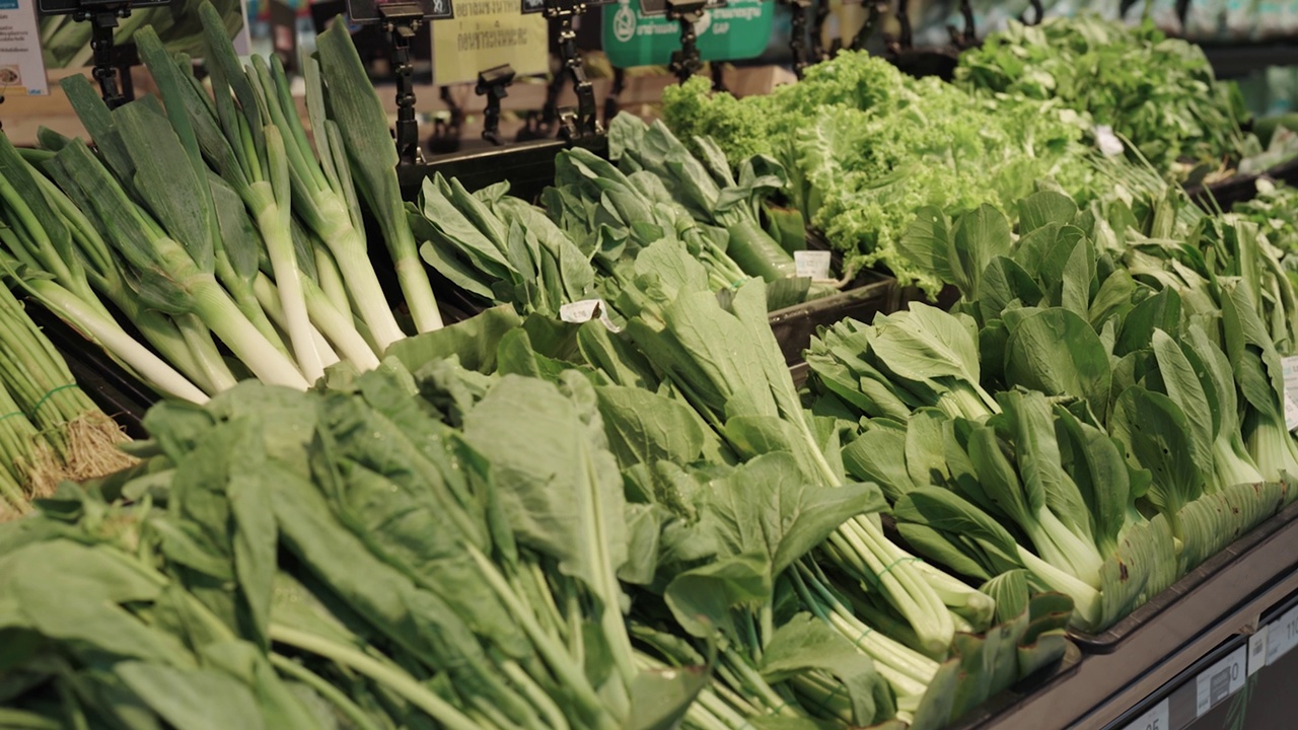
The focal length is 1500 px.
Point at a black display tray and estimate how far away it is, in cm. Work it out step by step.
Location: (499, 166)
Edge pixels: (400, 179), (605, 151)
Apparent size = sqrt((605 - 400)^2 + (179 - 151)^2) = 207 px
Actual size ≈ 26.5 cm
Depth = focal length * actual size / apparent size = 1500 * 26.5 / 207 = 192.0 cm
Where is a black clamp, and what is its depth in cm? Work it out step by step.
Location: (494, 95)
Edge pixels: (490, 142), (497, 66)
Apparent size = sqrt((497 - 490)^2 + (142 - 66)^2) = 76 px
Actual size ≈ 10.2 cm
Depth = focal length * actual size / apparent size = 1500 * 10.2 / 76 = 201.3 cm
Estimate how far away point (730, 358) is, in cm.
145.0
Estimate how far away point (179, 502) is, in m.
1.154
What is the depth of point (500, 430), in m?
1.222
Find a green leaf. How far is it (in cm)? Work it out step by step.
Location: (553, 477)
Edge pixels: (501, 378), (621, 601)
Apparent size = sqrt((621 - 501)^2 + (601 - 378)^2) = 253 px
Actual size ≈ 20.6 cm
Depth = focal length * actual size / apparent size = 1500 * 20.6 / 253 = 122.1 cm
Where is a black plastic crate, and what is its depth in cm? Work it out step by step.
Location: (833, 312)
Edge pixels: (775, 338), (895, 283)
Apparent size = sqrt((895 - 775)^2 + (338 - 283)^2) = 132 px
Actual size ≈ 15.8 cm
Depth = focal length * actual size / apparent size = 1500 * 15.8 / 132 = 179.5 cm
